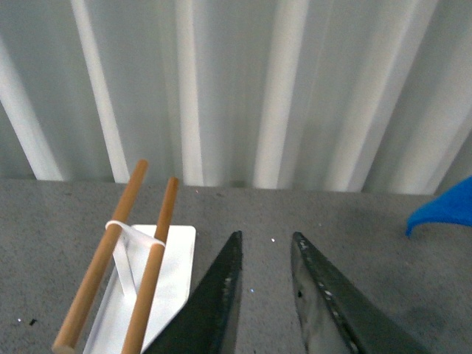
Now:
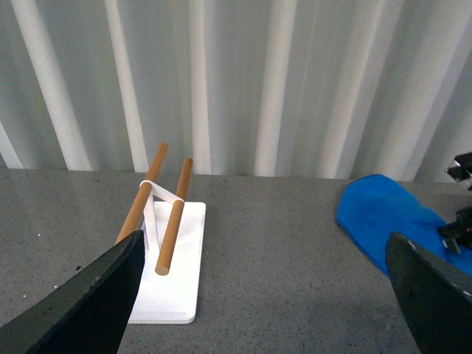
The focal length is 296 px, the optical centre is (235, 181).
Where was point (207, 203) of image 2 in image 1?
[198, 226]
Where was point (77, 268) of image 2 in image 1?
[32, 322]
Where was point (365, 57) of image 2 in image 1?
[393, 51]
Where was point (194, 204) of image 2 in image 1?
[181, 229]
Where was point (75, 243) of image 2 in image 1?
[33, 284]
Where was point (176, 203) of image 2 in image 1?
[154, 248]
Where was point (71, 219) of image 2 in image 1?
[31, 248]
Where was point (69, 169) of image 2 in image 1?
[37, 178]
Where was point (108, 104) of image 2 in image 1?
[79, 104]
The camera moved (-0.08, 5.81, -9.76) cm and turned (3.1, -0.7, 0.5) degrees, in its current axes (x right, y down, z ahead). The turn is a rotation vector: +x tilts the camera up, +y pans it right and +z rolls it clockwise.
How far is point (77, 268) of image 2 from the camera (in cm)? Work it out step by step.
In image 1: (32, 322)
Lens distortion: small
With the camera's turn undone = (32, 322) rotated by (-3.1, 0.7, -0.5) degrees = (33, 343)
Parallax in y = 343 - 268 = 75 px
Pixels from centre = 343 - 181 = 162 px
Depth = (focal length * move down - pixels from centre * move ahead) / parallax = (296 * 5.81 - 162 * (-9.76)) / 75 = (1719.76 - (-1581.12)) / 75 = 3300.88 / 75 = 44.0 cm
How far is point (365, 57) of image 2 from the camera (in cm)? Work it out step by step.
In image 1: (393, 51)
Lens distortion: small
With the camera's turn undone = (393, 51) rotated by (-3.1, 0.7, -0.5) degrees = (393, 68)
Parallax in x = 393 - 365 = 28 px
Pixels from centre = 393 - 235 = 158 px
Depth = (focal length * move right - pixels from centre * move ahead) / parallax = (296 * (-0.08) - 158 * (-9.76)) / 28 = (-23.68 - (-1542.08)) / 28 = 1518.4 / 28 = 54.2 cm
